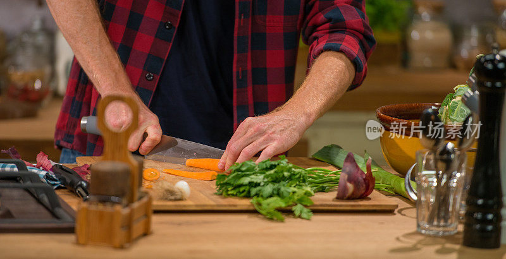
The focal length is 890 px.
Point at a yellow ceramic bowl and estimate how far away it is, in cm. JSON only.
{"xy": [407, 141], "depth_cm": 162.9}
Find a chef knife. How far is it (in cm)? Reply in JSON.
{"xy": [166, 146], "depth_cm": 179.5}
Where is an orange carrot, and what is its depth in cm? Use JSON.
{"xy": [193, 174], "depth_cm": 166.0}
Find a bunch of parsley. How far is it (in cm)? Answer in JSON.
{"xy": [277, 186], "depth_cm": 149.0}
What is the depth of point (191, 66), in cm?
204.1
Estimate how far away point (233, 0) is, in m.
2.035
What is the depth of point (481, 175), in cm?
133.5
